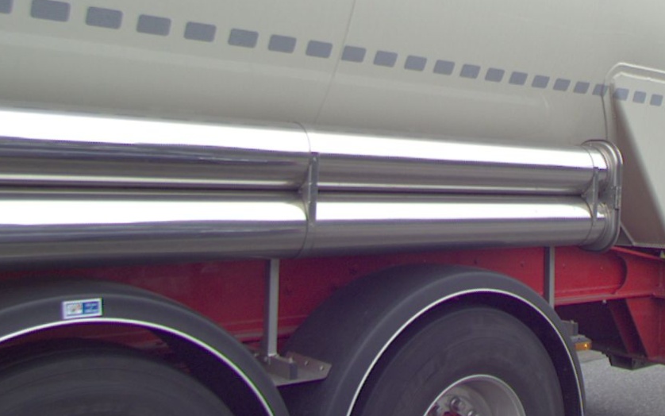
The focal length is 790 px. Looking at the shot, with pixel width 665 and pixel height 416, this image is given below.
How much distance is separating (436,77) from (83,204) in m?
1.90

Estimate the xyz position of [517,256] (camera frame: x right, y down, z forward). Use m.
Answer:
(0.86, 0.22, 3.57)

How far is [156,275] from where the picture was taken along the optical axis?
4003mm

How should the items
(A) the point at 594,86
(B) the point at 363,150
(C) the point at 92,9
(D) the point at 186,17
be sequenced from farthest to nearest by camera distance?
(A) the point at 594,86, (B) the point at 363,150, (D) the point at 186,17, (C) the point at 92,9

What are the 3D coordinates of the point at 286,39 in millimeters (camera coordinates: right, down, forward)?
(-131, -476, 2339)

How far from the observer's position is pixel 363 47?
2492 millimetres

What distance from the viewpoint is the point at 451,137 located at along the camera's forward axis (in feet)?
9.60

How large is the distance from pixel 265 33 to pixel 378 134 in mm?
609

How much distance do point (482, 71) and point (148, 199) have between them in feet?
7.28

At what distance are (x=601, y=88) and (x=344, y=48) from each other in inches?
56.6

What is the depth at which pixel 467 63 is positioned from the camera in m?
2.70

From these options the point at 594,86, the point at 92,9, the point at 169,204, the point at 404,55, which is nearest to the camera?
the point at 92,9

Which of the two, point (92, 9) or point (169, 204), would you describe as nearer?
point (92, 9)

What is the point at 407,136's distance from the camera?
2782mm

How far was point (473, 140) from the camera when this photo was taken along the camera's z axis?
3.02m

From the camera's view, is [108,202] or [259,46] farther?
[108,202]

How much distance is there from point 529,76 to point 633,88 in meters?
0.67

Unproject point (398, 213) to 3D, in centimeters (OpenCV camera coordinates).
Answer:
(22, 2, 255)

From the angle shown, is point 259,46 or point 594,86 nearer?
point 259,46

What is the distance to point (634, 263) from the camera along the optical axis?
405cm

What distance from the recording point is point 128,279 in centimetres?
406

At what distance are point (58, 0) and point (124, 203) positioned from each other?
7.30 ft

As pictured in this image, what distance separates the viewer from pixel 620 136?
3.56 meters
